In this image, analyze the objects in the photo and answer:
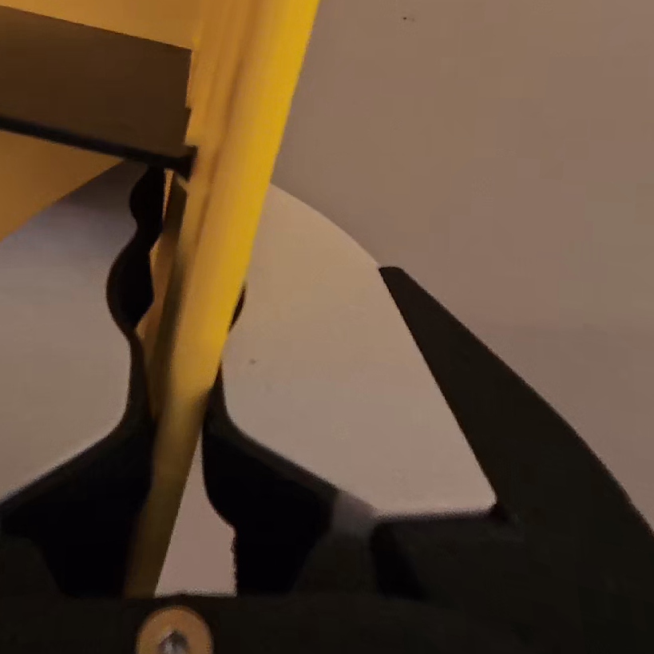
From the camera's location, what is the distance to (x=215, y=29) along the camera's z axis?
0.345ft

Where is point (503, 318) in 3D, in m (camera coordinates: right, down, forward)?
(0.047, -0.005, 0.201)

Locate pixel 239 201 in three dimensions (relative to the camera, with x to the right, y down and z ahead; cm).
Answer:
(-1.1, -1.5, 7.4)

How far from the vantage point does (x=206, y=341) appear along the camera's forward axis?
8.2cm

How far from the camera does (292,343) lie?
0.283 ft

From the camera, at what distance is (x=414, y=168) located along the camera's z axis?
172 mm

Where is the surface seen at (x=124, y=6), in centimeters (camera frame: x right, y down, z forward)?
(-4.8, -7.7, 13.8)

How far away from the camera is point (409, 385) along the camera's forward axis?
0.084 meters

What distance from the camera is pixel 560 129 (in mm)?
169

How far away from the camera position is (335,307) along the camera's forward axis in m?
0.093

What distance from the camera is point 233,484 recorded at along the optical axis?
0.252 ft

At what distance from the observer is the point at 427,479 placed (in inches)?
2.97
